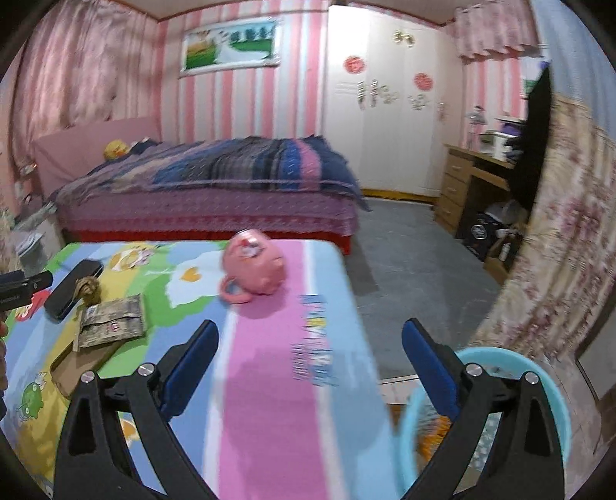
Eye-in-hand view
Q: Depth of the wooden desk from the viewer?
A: 1.449 m
